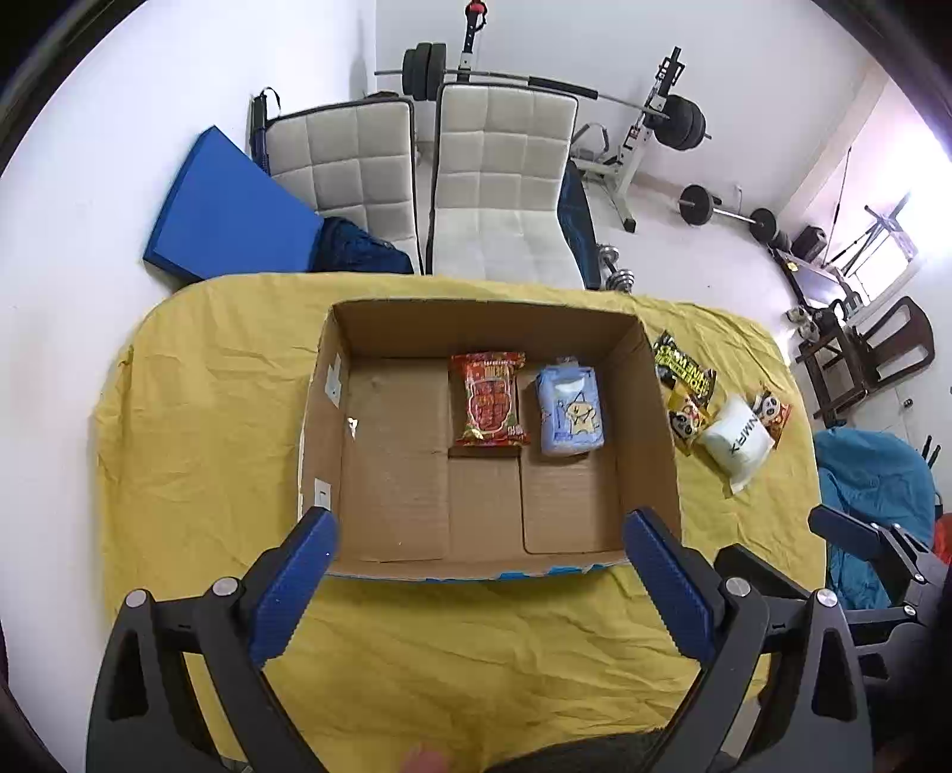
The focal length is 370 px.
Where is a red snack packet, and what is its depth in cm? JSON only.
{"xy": [487, 371], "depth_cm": 44.9}
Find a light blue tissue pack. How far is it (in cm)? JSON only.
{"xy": [566, 387], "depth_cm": 44.4}
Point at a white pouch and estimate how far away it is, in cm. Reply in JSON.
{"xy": [738, 441], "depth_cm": 46.9}
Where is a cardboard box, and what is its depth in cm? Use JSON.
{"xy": [398, 422], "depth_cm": 45.4}
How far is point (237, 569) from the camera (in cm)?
37.0
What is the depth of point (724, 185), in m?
1.97
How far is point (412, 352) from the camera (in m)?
0.47
